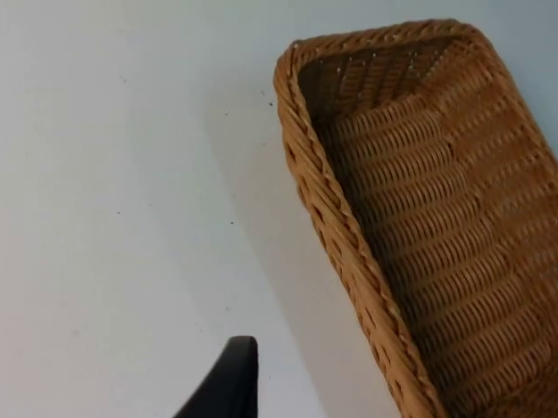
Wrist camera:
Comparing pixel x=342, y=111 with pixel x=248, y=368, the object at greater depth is pixel x=342, y=111.
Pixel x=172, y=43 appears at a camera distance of 0.405m.
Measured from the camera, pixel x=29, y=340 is 0.296m away.
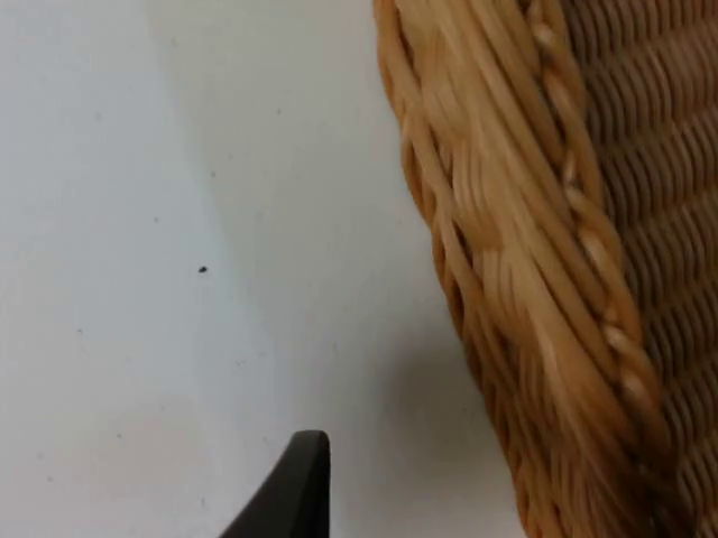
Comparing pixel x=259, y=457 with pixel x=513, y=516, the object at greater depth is pixel x=513, y=516.
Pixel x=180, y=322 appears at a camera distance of 0.147m.
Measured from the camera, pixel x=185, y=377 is 0.147m away.
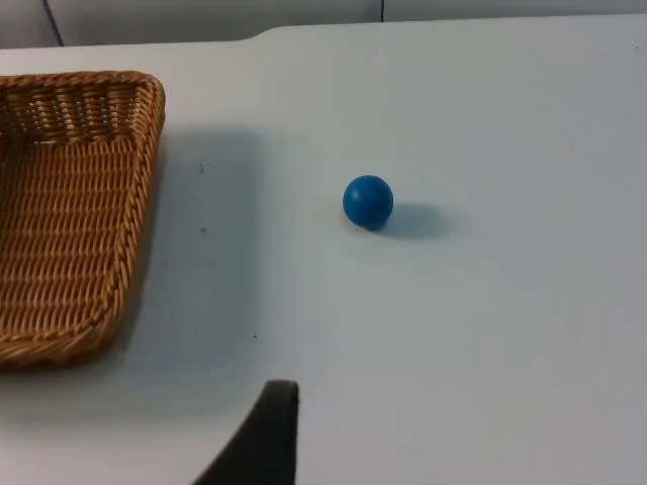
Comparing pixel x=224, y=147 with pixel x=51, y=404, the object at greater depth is pixel x=224, y=147.
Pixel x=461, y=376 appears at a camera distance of 0.432m.
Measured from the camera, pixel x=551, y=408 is 0.414m away.
